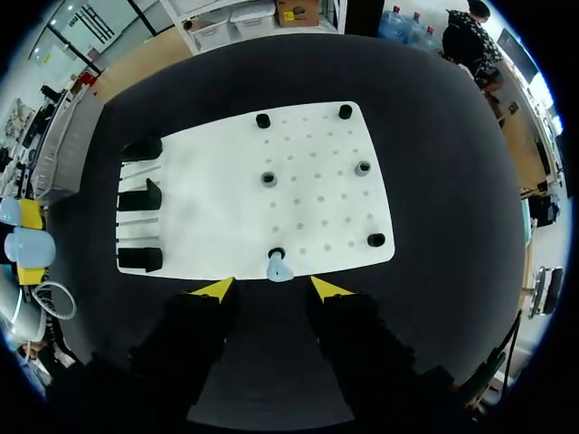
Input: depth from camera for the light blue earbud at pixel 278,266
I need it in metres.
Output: 0.120 m, roughly.
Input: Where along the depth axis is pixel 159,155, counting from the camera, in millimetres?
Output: Close to 179 mm.
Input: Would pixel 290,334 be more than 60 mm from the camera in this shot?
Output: Yes.
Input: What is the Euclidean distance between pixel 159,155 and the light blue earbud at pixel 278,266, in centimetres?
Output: I get 17.6 cm.
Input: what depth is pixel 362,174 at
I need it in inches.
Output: Somewhere near 5.9 in.
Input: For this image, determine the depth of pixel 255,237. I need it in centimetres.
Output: Depth: 15.5 cm.
